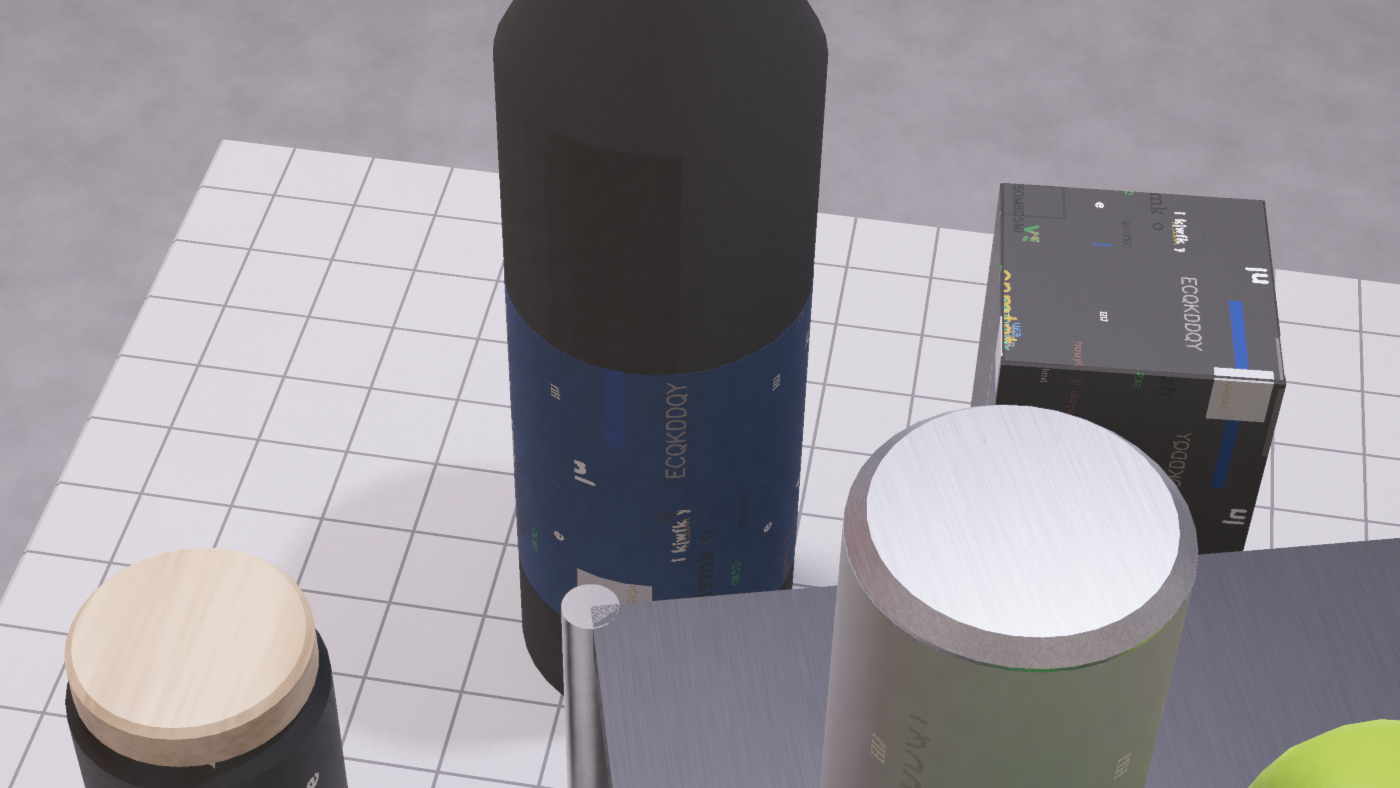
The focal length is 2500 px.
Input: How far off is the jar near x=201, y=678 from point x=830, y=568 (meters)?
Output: 0.274
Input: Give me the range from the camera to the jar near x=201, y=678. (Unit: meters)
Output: 0.619
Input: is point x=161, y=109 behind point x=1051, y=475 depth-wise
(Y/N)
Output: Y.
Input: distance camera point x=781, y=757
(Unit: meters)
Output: 0.574
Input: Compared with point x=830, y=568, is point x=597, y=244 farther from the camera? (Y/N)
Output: N.
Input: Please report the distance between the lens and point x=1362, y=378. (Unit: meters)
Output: 0.905
